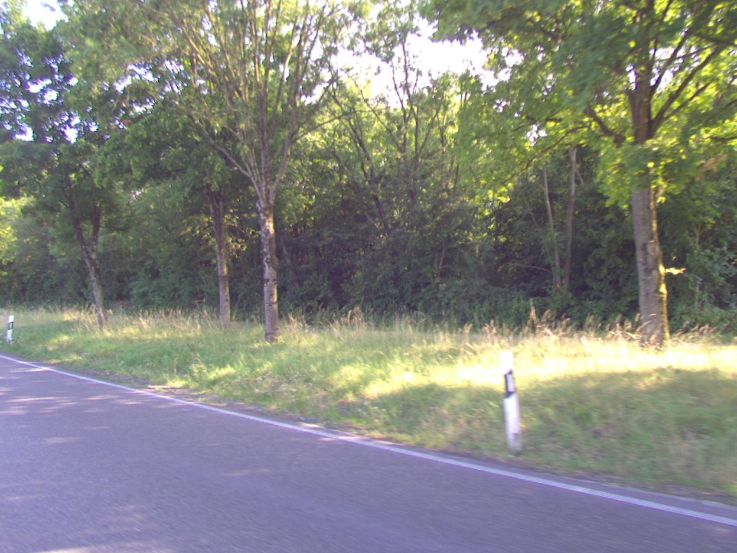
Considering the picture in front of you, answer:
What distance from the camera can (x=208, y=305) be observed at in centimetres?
3243

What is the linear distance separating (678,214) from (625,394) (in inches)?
514

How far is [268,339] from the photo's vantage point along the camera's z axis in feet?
56.8

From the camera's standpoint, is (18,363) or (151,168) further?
(151,168)

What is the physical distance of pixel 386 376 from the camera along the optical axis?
1036 cm

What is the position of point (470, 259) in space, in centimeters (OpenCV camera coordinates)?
(413, -67, 2373)

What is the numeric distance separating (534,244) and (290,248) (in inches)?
453

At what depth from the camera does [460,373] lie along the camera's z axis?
10.4 m

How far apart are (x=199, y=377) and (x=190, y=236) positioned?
22.5m

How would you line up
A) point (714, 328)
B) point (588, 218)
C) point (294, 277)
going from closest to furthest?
1. point (714, 328)
2. point (588, 218)
3. point (294, 277)

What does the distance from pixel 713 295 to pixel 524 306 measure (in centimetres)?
655

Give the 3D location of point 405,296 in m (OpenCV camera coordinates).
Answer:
(1.66, 0.88, 26.28)

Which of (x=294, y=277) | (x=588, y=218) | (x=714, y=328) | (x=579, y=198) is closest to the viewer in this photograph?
(x=714, y=328)

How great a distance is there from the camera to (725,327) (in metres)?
18.9

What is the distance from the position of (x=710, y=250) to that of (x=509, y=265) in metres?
10.3

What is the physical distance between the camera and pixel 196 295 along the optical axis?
3709 centimetres

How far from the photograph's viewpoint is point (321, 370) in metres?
10.8

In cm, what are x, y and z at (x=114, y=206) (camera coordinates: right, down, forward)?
(-1184, -315, 2799)

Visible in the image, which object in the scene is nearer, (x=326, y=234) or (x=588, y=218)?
(x=588, y=218)

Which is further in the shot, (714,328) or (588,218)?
(588,218)

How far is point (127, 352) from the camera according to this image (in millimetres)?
15396

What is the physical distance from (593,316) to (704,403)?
14.6 m

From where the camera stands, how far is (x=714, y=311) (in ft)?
68.8
